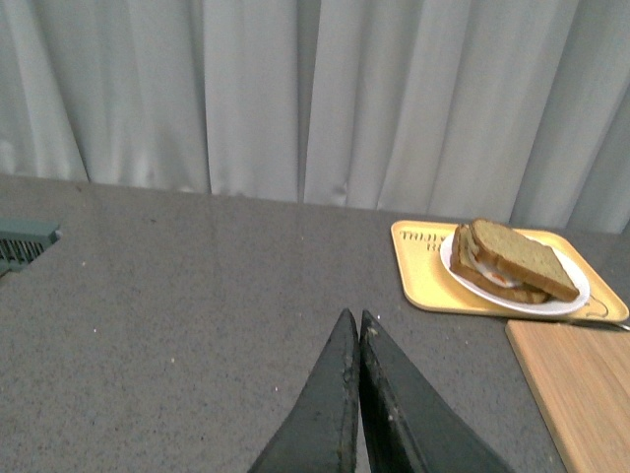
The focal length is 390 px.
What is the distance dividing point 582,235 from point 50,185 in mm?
1036

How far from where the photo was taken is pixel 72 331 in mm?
452

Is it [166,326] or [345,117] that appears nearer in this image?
[166,326]

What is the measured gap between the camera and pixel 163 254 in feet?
1.950

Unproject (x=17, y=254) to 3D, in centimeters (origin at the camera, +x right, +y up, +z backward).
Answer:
(-48.8, -2.1, -63.8)

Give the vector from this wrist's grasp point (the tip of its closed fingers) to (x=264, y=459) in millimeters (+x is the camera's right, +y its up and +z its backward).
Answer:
(-18, -13, 45)

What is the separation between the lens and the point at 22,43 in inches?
25.15

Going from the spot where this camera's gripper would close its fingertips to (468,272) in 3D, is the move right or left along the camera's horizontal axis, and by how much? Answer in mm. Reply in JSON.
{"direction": "right", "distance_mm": 197}

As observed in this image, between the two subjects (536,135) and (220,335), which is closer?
(220,335)

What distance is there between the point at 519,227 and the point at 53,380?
76.0cm

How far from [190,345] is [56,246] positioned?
0.315 metres

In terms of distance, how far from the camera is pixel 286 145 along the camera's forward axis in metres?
0.707

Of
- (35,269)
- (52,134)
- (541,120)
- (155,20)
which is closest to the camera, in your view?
(35,269)

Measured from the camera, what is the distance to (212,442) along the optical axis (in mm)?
349

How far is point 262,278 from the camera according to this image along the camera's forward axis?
1.840 ft

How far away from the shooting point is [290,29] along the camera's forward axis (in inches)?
23.66

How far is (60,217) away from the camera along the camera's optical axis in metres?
0.672

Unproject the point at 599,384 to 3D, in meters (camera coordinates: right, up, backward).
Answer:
(0.307, -0.153, -0.418)

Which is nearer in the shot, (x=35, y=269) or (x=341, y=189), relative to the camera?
(x=35, y=269)

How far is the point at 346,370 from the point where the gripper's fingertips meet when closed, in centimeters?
2.9

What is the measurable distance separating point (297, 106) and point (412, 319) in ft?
1.333

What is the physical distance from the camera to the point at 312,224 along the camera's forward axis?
0.701 metres

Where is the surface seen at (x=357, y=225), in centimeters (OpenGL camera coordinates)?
(7.8, 3.1, -70.8)

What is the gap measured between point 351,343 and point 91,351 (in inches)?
17.40

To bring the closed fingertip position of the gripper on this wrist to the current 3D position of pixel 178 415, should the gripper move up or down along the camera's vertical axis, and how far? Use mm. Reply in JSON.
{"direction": "down", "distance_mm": 145}

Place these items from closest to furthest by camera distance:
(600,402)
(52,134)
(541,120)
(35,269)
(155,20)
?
(600,402) → (35,269) → (155,20) → (541,120) → (52,134)

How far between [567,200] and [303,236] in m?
0.490
